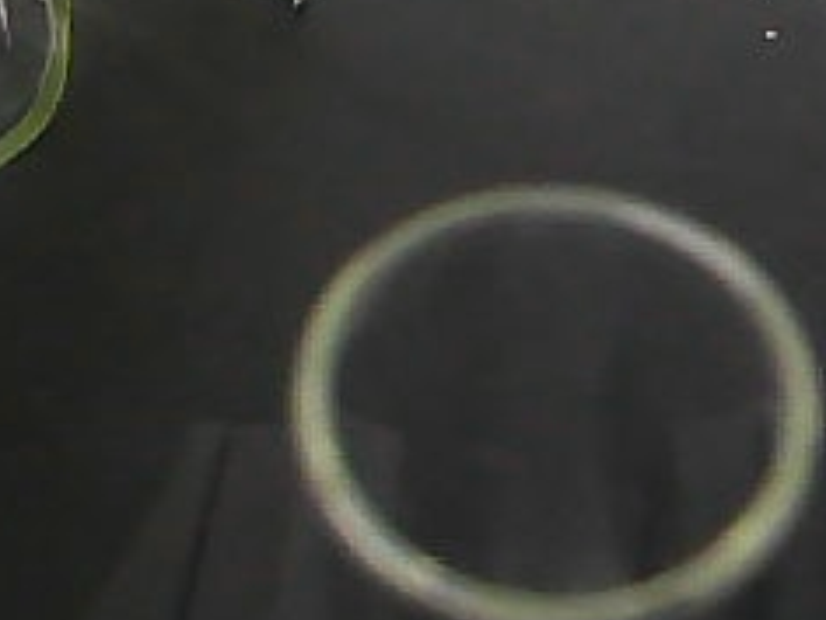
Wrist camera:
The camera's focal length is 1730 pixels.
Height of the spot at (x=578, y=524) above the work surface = 13.3 inches.
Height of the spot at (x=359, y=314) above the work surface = 13.9 inches.
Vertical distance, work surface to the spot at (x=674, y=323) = 13.8 inches.
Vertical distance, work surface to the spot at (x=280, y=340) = 0.0 inches.
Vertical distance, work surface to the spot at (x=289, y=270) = 0.0 inches.
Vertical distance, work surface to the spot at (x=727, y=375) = 13.8 inches.
